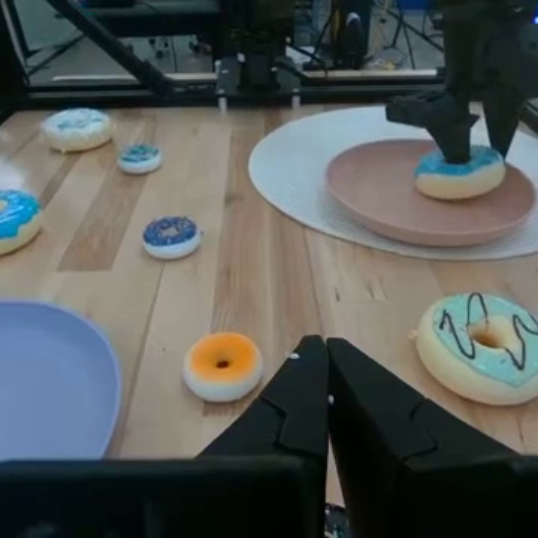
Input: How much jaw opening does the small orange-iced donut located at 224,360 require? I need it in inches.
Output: 1.8
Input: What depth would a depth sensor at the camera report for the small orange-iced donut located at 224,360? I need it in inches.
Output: 11.9
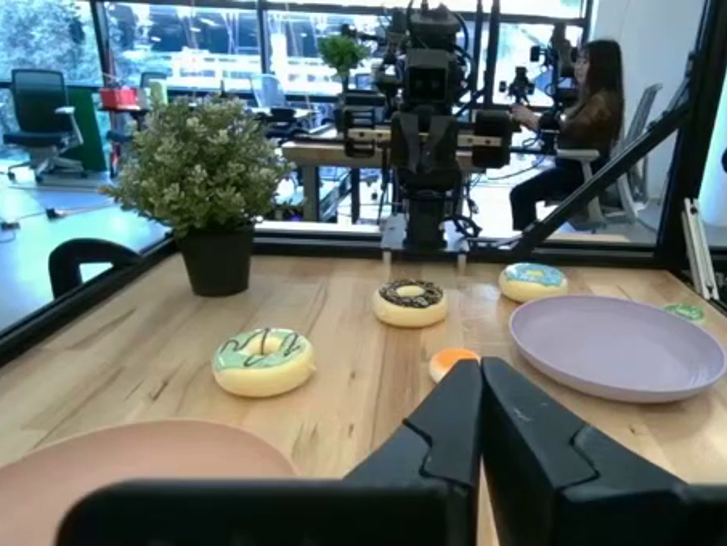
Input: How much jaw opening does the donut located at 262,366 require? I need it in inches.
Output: 3.1
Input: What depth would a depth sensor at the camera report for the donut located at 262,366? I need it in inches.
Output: 16.0
